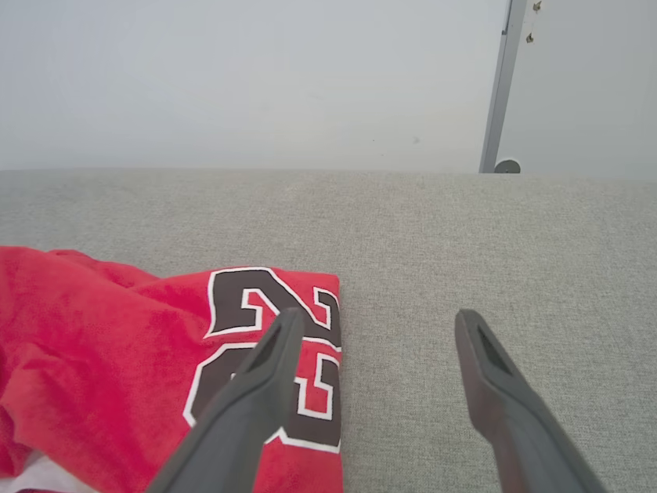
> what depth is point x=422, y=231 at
0.315m
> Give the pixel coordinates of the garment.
x=69, y=362
